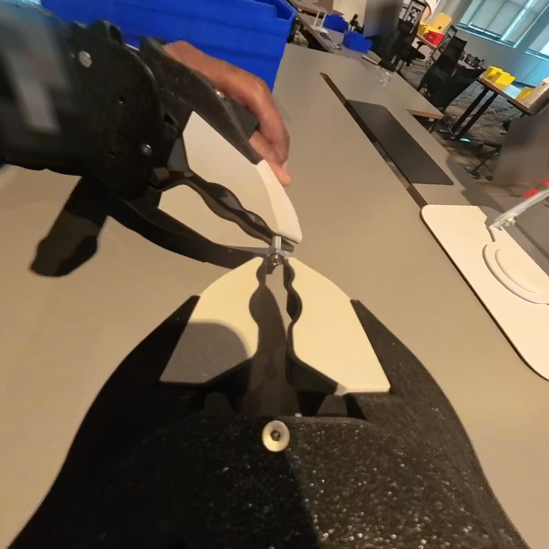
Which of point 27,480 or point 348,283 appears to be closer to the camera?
point 27,480

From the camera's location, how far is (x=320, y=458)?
1.78 inches

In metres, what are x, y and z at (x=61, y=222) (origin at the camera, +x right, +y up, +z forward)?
(-0.169, 0.042, 0.183)

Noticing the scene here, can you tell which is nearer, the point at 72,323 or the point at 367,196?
the point at 72,323

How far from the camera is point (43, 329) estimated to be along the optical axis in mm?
142

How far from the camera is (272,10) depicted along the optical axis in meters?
0.295

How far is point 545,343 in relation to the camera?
227 mm

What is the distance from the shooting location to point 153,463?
4.4 cm

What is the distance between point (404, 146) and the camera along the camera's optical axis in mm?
408

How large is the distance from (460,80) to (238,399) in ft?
10.858

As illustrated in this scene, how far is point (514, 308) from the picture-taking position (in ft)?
0.800

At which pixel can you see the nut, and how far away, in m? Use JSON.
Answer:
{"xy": [276, 258], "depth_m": 0.133}

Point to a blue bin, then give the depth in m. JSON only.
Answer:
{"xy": [178, 29], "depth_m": 0.285}

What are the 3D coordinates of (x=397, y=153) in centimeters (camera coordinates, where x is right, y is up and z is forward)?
(20.7, 20.4, 38.7)

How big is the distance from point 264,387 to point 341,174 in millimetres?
282

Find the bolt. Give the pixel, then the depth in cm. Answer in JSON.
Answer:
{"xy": [276, 240], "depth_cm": 14.5}

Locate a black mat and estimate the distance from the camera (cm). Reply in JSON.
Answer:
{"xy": [401, 142], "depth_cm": 41.5}

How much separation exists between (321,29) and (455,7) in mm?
4695

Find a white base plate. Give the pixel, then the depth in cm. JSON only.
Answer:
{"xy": [463, 252], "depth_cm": 27.6}

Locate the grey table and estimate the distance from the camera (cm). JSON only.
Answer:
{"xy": [356, 208], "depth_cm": 28.1}

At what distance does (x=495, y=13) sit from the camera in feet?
15.720

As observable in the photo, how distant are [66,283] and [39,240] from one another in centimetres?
4.5

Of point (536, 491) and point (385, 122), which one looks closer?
point (536, 491)
